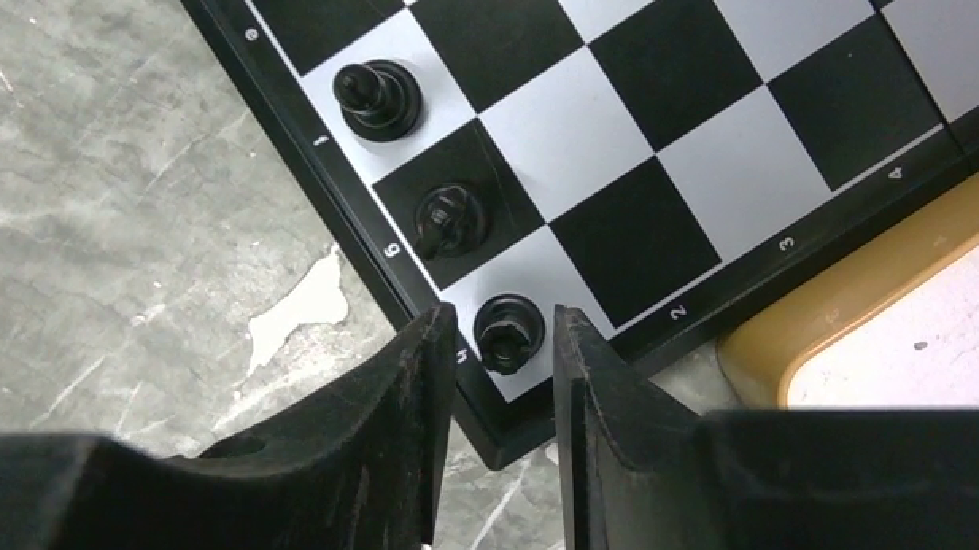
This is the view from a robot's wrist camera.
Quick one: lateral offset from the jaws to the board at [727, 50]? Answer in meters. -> 0.05 to the right
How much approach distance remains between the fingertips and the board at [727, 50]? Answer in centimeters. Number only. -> 6
